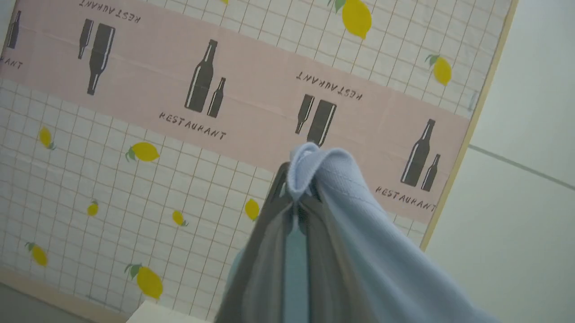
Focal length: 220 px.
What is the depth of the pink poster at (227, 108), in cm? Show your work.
Physical span: about 29.5 cm
Edge pixels: (213, 151), (251, 38)
Span in the image = sqrt((251 - 213)^2 + (151 - 38)^2) = 119 px
Depth = focal length * physical span / span in the image = 220 * 29.5 / 119 = 54.5 cm
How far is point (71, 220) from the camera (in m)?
0.574
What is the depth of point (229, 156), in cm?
56.0
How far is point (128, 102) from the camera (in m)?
0.543
